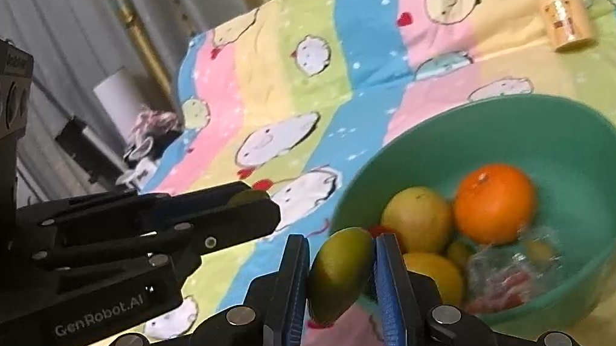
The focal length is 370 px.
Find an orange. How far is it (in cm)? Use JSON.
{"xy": [495, 203], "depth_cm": 24.0}
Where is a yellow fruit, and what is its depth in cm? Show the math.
Pixel: (418, 214)
Edges: (395, 195), (446, 246)
Span in pixels = √((446 − 395)² + (246 − 195)²) = 72 px
Actual span ≈ 5.5 cm
Depth = focal length × actual span ÷ span in pixels = 370 × 5.5 ÷ 72 = 28.3 cm
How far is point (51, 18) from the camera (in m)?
1.246
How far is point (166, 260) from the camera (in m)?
0.109
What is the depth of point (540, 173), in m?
0.273
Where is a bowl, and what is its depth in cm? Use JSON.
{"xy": [576, 156], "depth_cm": 23.8}
